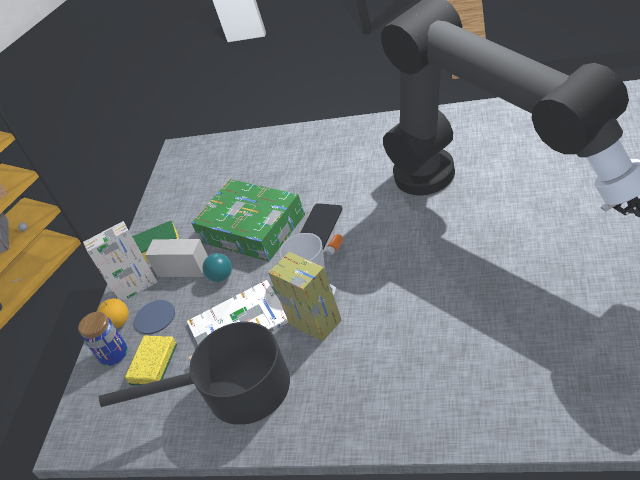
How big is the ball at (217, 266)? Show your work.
Actual span ≈ 6.2 cm
Opposite edges: (207, 278), (227, 257)
Span in the image = √((227 − 207)² + (278 − 257)²) = 29 px
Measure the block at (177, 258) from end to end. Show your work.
Actual span ≈ 12.9 cm
Opposite edges: (147, 258), (205, 258)
Span in the image = 205 − 147 = 58 px
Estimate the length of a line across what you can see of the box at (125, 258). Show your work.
Actual span ≈ 9.1 cm
Opposite edges: (101, 272), (139, 251)
Span in the image = √((139 − 101)² + (272 − 251)²) = 43 px
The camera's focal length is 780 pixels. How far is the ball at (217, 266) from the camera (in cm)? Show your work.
Distance = focal length × actual span / span in the image = 780 × 6.2 / 29 = 166.8 cm
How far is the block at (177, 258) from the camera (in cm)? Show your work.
Distance = focal length × actual span / span in the image = 780 × 12.9 / 58 = 173.5 cm
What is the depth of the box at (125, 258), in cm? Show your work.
Distance = focal length × actual span / span in the image = 780 × 9.1 / 43 = 165.1 cm
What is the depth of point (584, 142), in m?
1.252
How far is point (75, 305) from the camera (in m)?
2.754
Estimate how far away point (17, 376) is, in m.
2.574
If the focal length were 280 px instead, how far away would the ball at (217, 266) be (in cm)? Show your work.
Distance = focal length × actual span / span in the image = 280 × 6.2 / 29 = 59.9 cm
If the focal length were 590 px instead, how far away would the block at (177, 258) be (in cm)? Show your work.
Distance = focal length × actual span / span in the image = 590 × 12.9 / 58 = 131.2 cm
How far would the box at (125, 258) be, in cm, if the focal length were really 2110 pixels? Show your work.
Distance = focal length × actual span / span in the image = 2110 × 9.1 / 43 = 446.5 cm
